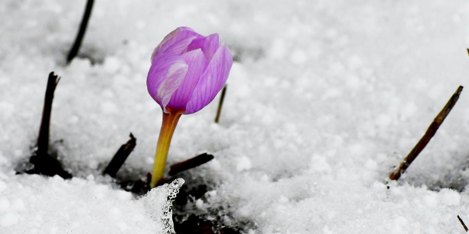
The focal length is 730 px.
Check which is bigger: the yellow flower stem at pixel 164,144 or the purple crocus flower at pixel 184,81.
Answer:
The purple crocus flower.
I'd like to know the width of the purple crocus flower at pixel 184,81. Roughly is fine.
Answer:
0.03 metres.
What's the overall length of the thin brown stick at pixel 43,138? Roughly is fine.
Answer:
0.05 metres.
